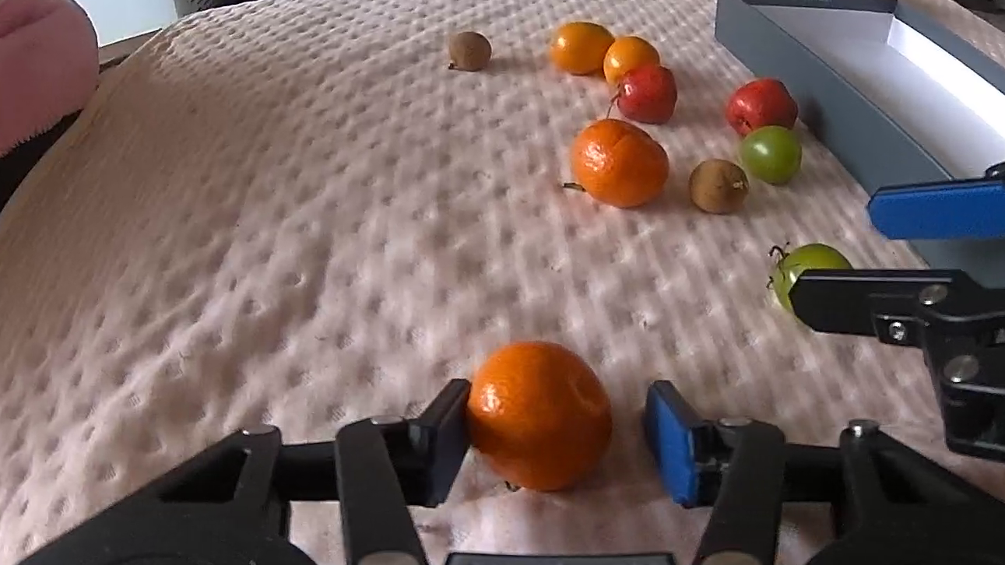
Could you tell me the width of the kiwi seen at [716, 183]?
0.025 m
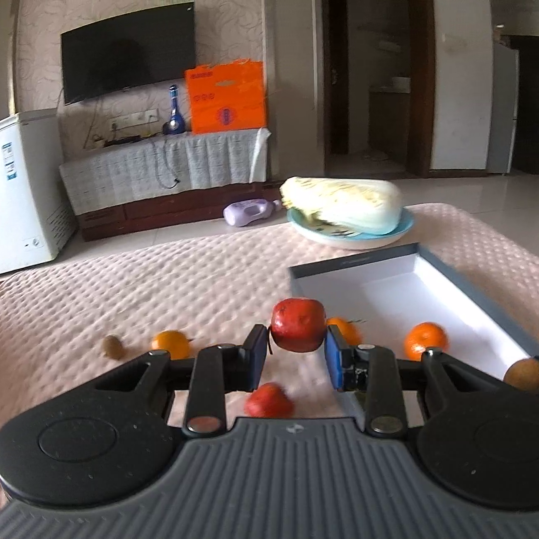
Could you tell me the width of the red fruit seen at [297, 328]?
0.027 m
